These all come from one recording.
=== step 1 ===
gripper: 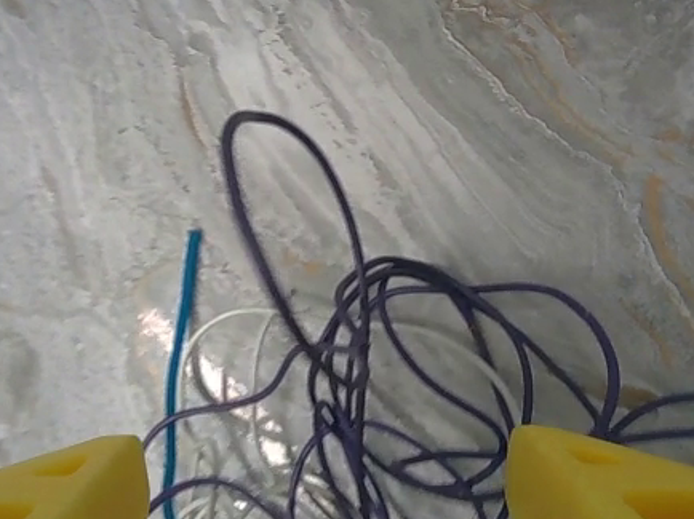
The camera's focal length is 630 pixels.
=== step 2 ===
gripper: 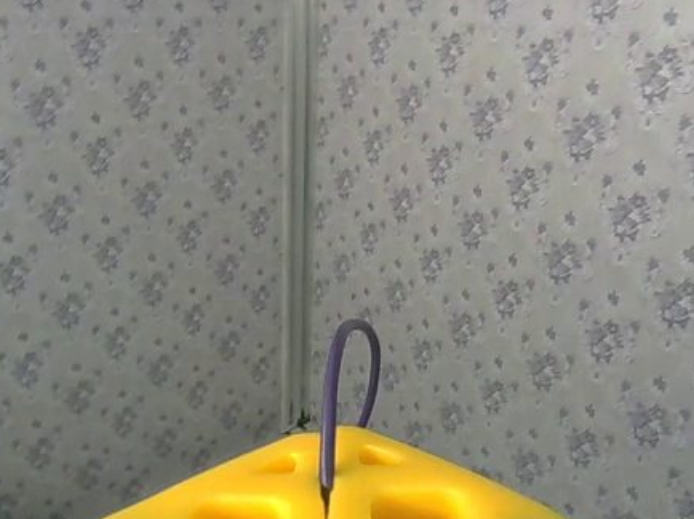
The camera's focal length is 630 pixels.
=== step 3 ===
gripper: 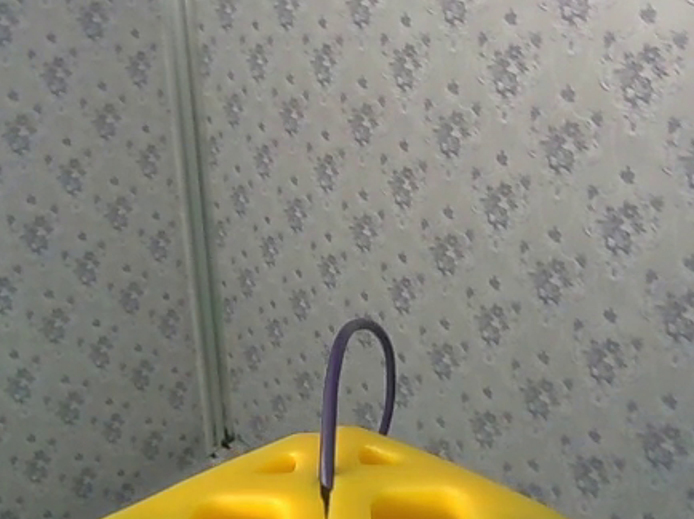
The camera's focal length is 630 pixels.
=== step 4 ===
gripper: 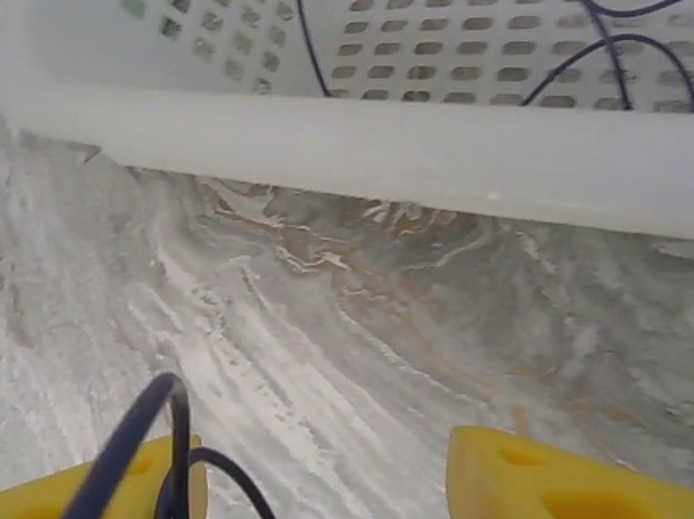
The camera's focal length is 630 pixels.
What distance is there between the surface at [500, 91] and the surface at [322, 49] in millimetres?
73 millimetres
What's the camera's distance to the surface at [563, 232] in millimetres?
190 millimetres
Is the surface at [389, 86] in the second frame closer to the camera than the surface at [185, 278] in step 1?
No
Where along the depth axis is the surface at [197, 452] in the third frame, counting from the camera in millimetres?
1077 millimetres
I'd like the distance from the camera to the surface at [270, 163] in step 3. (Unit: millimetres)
827 millimetres
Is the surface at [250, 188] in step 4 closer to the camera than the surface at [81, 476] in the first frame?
No
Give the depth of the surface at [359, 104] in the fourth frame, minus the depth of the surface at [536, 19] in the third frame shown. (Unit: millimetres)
-437 millimetres
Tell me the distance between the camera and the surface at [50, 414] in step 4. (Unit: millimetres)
259 millimetres
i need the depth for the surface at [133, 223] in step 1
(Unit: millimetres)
191 millimetres
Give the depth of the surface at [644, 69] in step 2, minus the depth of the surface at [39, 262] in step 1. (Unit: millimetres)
344 millimetres
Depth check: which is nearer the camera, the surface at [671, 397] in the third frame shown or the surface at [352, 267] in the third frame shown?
The surface at [671, 397] in the third frame shown
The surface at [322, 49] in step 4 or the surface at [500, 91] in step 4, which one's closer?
The surface at [500, 91] in step 4
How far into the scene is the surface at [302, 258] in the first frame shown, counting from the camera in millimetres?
172 millimetres
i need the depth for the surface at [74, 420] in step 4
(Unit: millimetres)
253 millimetres
